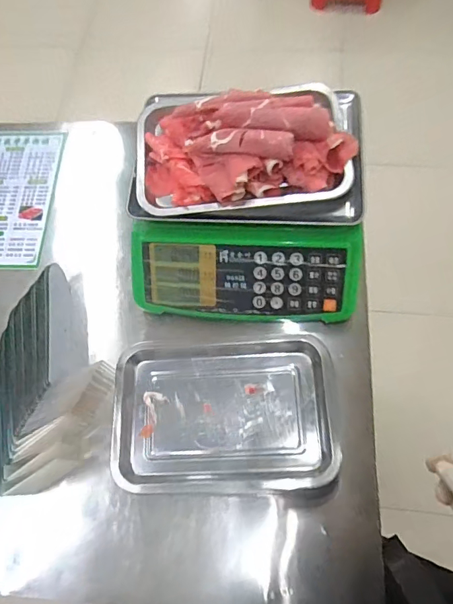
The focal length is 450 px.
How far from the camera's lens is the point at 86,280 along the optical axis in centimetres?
113.6

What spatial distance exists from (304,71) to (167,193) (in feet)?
6.073

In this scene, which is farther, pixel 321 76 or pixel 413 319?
pixel 321 76

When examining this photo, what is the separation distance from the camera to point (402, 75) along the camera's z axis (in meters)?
2.135

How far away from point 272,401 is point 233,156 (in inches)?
13.55

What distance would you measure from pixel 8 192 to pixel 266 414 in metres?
0.616

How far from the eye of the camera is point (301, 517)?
59.1 centimetres

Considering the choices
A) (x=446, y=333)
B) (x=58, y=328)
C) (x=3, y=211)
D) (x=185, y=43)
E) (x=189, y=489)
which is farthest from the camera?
(x=185, y=43)

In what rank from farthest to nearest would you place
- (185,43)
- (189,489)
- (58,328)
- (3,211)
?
(185,43)
(3,211)
(58,328)
(189,489)

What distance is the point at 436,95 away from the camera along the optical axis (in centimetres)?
202.5

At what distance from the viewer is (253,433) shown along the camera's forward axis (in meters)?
0.627

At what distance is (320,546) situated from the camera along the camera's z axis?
1.908 feet

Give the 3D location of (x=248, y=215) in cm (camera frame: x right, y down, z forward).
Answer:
(3.2, -12.4, 64.8)

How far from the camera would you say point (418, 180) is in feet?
6.195

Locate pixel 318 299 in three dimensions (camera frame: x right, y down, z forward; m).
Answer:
(0.136, -0.003, 0.666)

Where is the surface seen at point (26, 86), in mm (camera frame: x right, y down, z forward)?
(-911, -977, 2055)

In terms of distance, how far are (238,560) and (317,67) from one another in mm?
2207

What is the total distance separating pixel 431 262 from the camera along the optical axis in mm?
1730

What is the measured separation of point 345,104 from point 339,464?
518mm

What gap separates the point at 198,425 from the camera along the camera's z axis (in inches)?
25.11

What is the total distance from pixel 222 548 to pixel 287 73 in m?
2.135

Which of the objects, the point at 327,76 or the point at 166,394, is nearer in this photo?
the point at 166,394

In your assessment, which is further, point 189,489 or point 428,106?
point 428,106
